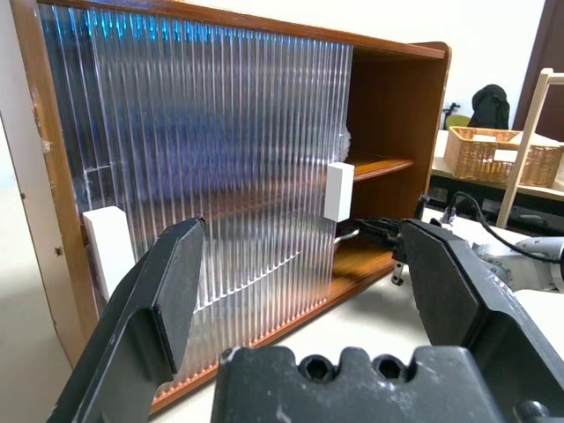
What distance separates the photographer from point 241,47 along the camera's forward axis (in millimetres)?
226

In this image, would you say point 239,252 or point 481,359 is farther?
point 239,252

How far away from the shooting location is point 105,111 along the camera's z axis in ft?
0.586

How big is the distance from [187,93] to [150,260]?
0.157 meters

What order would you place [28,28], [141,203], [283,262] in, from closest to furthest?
[28,28]
[141,203]
[283,262]

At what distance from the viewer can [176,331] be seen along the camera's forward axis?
0.077 metres

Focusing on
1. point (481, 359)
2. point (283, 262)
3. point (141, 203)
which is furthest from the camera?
point (283, 262)

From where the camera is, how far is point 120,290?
7.2cm

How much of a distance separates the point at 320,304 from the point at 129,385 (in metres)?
0.331

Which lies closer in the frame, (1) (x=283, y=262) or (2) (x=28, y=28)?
(2) (x=28, y=28)

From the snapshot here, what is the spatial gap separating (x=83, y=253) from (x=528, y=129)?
38.47 inches

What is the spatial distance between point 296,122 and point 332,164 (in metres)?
0.063

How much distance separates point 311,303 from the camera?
36.9 centimetres

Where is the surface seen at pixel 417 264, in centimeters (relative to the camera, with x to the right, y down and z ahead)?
(3.9, 1.5, 10.0)

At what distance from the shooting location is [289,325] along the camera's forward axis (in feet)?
1.148

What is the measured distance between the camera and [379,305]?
0.425 metres

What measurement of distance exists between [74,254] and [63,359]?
0.181m

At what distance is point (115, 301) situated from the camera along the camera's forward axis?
0.070m

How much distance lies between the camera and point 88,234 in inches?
7.29

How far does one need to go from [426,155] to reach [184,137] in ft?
1.255

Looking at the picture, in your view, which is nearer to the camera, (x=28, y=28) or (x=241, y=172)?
(x=28, y=28)

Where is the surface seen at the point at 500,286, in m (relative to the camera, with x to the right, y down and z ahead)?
(0.046, 0.016, 0.073)

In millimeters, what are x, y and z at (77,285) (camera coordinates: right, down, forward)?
(-113, 41, 190)
